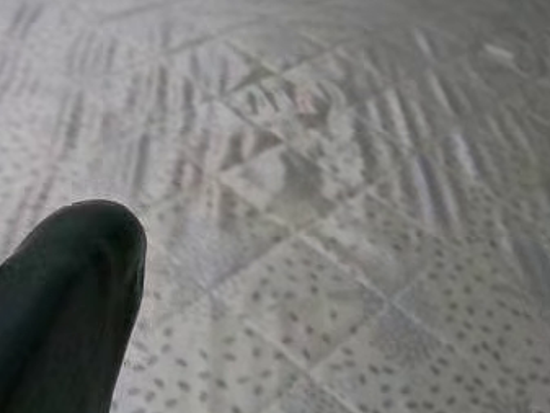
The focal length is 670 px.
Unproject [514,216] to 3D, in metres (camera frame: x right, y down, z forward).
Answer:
(0.234, 0.010, 0.634)

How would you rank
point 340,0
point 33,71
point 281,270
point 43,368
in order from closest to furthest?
point 43,368, point 281,270, point 33,71, point 340,0

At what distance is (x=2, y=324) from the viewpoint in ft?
0.223

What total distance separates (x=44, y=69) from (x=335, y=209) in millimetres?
337

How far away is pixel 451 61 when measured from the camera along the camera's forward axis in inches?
33.69

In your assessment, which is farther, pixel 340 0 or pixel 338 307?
pixel 340 0

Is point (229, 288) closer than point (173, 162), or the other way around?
point (229, 288)

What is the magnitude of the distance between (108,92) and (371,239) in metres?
0.309

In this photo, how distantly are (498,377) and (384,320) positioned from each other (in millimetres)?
95

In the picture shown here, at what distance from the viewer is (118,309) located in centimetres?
9.1

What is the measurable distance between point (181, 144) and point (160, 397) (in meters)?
0.271

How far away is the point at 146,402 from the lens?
0.434 metres

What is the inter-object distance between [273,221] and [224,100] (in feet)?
0.605

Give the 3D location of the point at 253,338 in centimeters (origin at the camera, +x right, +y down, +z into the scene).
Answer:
(-1.5, 9.6, 48.3)

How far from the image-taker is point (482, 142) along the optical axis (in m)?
0.722

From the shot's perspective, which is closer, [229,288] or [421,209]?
[229,288]

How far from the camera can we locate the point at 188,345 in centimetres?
47.1

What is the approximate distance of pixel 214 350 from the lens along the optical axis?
1.545 ft

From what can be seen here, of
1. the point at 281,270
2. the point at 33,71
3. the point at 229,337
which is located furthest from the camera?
the point at 33,71

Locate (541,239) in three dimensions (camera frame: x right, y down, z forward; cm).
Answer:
(25.2, 3.1, 61.5)

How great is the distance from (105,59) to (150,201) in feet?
0.750

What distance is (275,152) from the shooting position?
0.650 metres

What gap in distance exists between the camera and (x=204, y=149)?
63.8 centimetres
